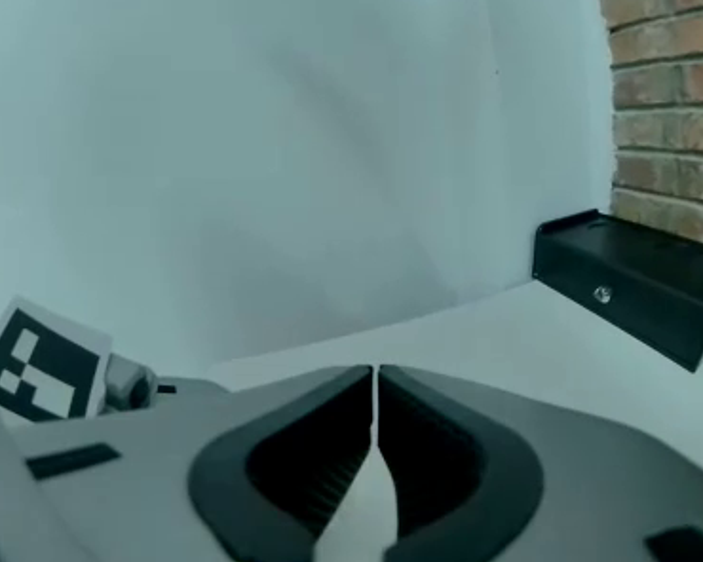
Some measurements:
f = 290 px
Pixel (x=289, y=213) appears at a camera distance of 44.5 centimeters.
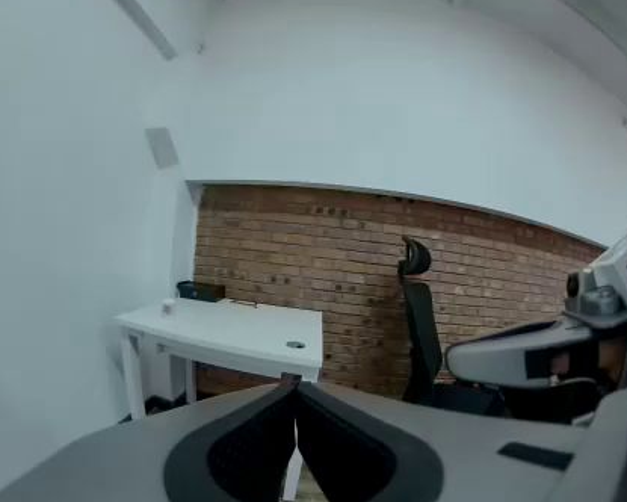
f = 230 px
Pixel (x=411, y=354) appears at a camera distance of 90.7 centimeters.
